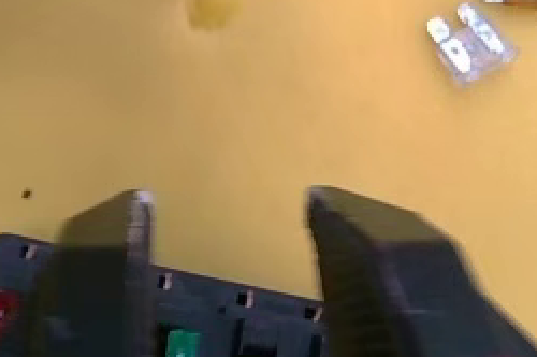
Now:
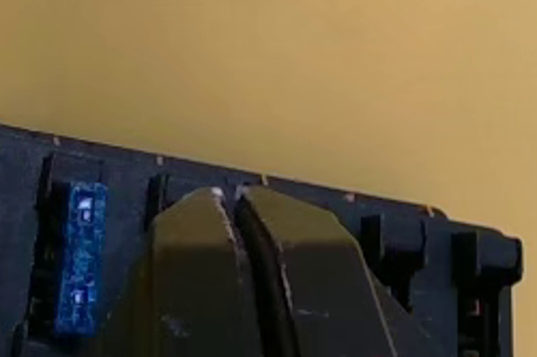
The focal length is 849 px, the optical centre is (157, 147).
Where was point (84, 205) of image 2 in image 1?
moved
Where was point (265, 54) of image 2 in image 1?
[265, 190]
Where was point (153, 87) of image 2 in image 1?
[173, 216]
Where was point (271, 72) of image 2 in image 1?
[270, 204]
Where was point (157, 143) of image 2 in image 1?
[173, 260]
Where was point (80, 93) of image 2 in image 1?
hidden
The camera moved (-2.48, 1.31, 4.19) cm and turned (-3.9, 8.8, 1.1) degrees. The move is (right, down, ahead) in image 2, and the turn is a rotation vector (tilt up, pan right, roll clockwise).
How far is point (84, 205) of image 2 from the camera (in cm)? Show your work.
In image 1: it moved, so can't triangulate
Depth ≈ 10.9 cm
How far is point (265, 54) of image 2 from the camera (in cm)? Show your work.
In image 1: (265, 190)
Lens distortion: small
Corrected for the turn = (265, 190) rotated by (3.9, -8.8, -1.1) degrees = (134, 131)
Disparity in x = 134 - 265 = -131 px
Pixels from centre = 134 - 157 = -23 px
Depth = (focal length · move right - pixels from centre · move ahead) / disparity = (849 · (-2.48) - (-23) · 4.19) / (-131) = (-2105.52 - (-96.37)) / (-131) = -2009.15 / (-131) = 15.3 cm
